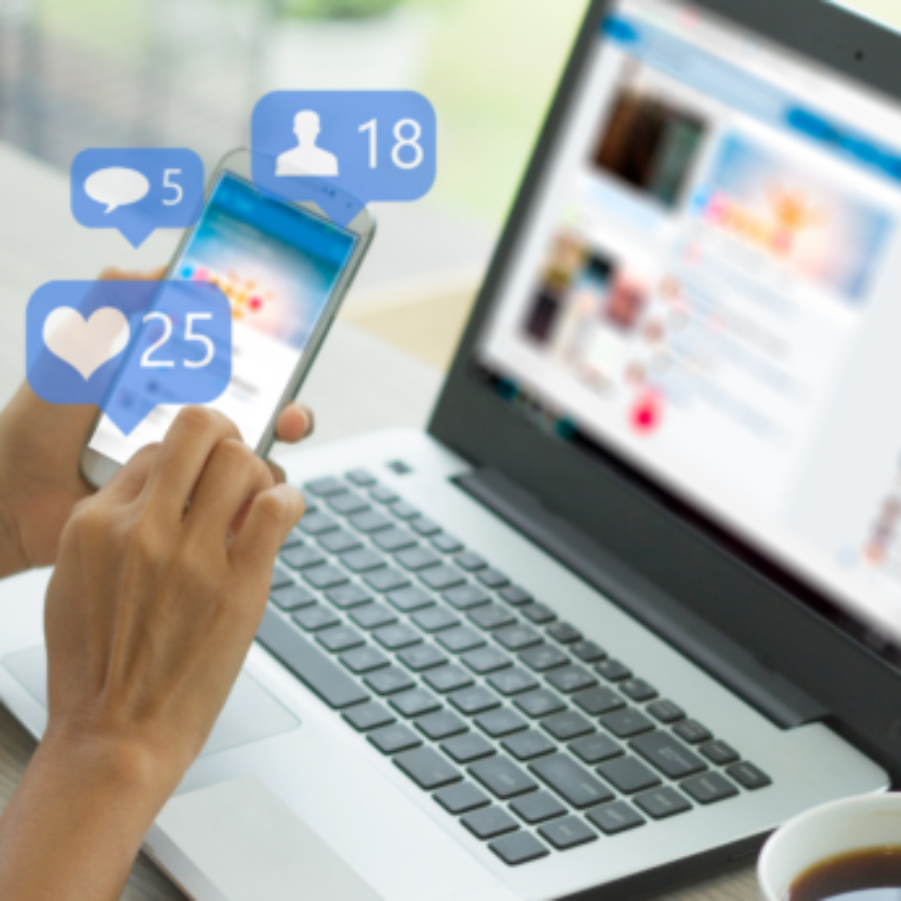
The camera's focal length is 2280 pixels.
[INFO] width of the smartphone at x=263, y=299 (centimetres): 7.0
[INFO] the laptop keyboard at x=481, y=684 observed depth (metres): 0.915
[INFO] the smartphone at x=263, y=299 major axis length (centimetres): 15.4
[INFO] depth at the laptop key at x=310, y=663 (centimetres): 92.3
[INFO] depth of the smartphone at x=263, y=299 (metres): 0.951
